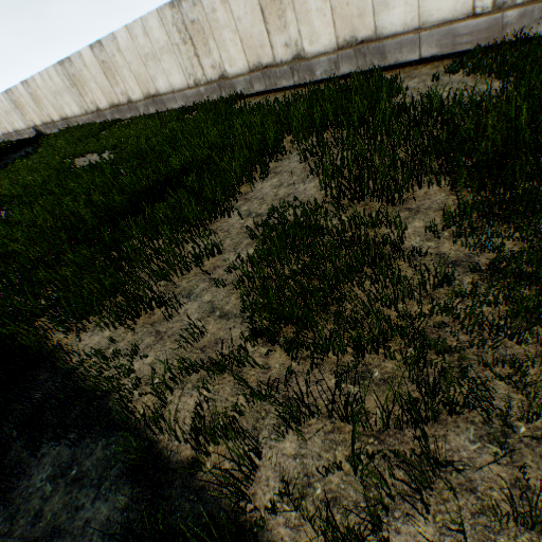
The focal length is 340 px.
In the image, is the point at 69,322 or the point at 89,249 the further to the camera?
the point at 89,249

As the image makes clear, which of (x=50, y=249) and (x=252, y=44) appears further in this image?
(x=252, y=44)

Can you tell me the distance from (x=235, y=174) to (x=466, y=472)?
232 inches

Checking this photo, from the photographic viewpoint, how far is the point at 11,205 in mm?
11038

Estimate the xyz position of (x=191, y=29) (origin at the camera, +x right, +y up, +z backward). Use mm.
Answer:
(-3062, 9255, -12794)

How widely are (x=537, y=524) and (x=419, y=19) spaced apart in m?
10.7

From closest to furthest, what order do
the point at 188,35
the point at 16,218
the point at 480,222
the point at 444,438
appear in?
1. the point at 444,438
2. the point at 480,222
3. the point at 16,218
4. the point at 188,35

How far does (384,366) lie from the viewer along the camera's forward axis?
290 cm

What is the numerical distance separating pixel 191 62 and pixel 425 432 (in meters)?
15.7

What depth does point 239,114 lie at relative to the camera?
10.1m

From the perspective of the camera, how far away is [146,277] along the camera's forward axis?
5.27 metres

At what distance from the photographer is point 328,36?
33.5 feet

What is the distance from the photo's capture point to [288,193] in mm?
5956

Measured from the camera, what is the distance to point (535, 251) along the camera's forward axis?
3296 mm

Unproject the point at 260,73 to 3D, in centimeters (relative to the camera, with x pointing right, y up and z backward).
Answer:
(-37, 725, -1230)

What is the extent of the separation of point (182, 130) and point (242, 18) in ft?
14.1

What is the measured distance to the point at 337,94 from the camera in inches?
339

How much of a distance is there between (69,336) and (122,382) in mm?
1577

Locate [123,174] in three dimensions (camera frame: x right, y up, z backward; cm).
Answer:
(-436, 286, -992)

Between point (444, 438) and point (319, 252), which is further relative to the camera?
point (319, 252)

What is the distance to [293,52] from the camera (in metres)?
11.1

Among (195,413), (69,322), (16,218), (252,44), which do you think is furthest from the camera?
(252,44)

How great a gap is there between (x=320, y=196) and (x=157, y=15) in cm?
1296
